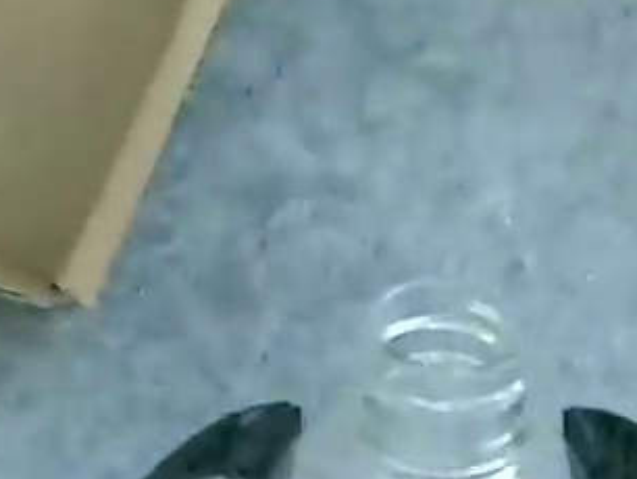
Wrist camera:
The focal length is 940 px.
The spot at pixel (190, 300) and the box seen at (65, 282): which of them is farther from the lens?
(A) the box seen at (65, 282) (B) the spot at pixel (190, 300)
(B)
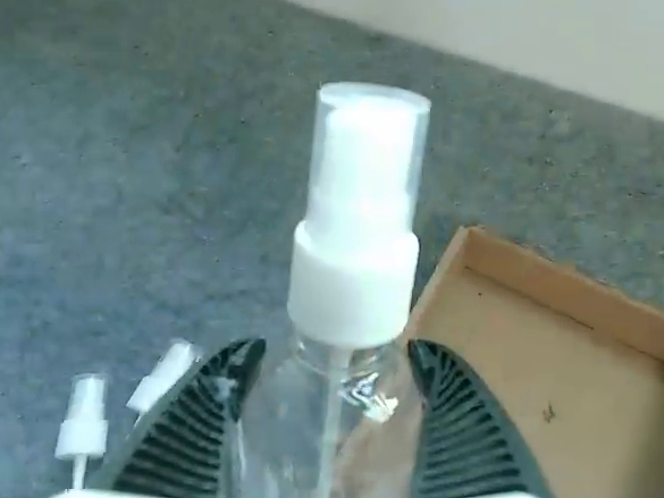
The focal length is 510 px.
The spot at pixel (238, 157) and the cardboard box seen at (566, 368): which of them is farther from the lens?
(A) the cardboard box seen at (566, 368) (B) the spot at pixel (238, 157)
(B)
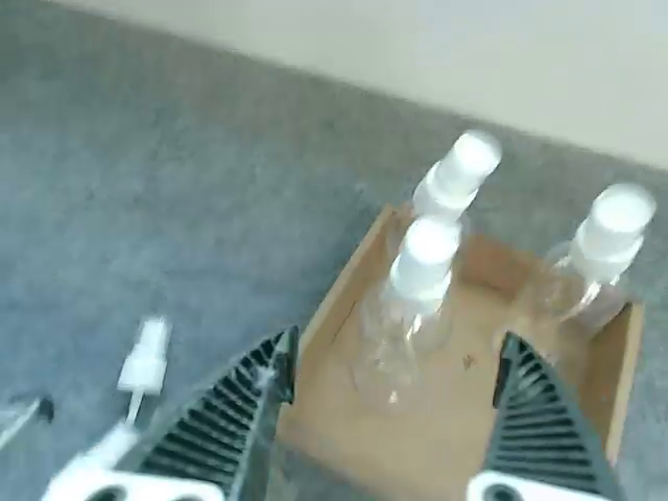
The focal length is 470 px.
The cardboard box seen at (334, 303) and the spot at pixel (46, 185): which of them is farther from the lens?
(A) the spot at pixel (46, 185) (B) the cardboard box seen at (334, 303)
(A)
